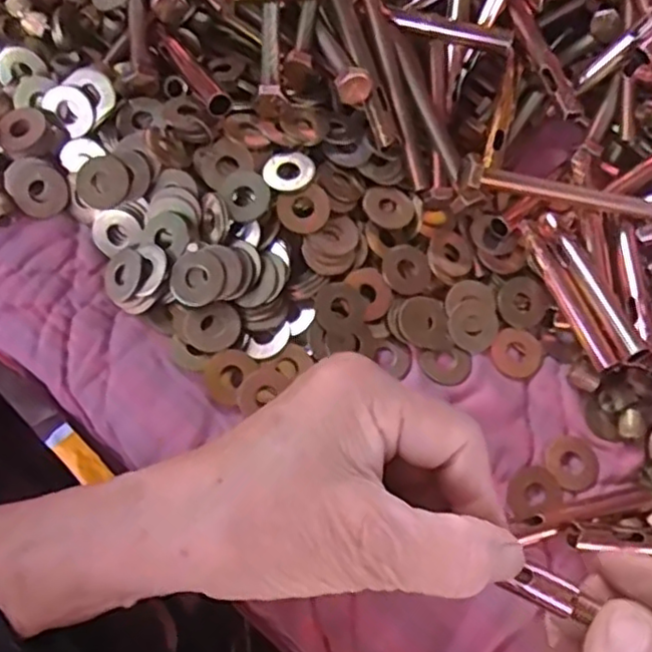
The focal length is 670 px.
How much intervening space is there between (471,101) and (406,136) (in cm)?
6.0

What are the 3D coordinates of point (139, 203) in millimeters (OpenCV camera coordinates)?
(-87, -57, 314)

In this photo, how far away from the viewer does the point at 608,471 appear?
1.015 ft

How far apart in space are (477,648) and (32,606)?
0.172 m

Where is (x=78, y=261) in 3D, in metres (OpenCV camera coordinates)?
(-0.116, -0.030, 0.315)

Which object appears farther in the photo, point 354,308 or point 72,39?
point 72,39

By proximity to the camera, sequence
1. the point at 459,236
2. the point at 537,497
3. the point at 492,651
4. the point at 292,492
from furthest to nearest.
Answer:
1. the point at 459,236
2. the point at 537,497
3. the point at 492,651
4. the point at 292,492

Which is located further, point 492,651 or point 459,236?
point 459,236

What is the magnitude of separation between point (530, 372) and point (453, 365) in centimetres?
3.8

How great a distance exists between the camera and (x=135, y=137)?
0.318 m

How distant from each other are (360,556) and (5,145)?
0.830 ft

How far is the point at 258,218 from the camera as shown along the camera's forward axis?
310 millimetres

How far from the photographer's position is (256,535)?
0.618 feet

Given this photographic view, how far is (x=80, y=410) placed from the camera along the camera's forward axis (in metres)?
0.304

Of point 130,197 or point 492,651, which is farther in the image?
point 130,197

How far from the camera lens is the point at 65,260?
31.4 cm

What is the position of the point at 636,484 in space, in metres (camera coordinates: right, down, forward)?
(0.141, 0.072, 0.306)

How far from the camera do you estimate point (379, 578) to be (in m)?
0.188

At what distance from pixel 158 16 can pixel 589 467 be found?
12.21 inches

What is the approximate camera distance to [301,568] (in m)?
0.191

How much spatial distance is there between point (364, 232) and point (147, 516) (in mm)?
178

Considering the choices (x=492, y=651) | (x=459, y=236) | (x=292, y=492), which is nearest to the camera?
(x=292, y=492)

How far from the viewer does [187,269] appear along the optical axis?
302mm
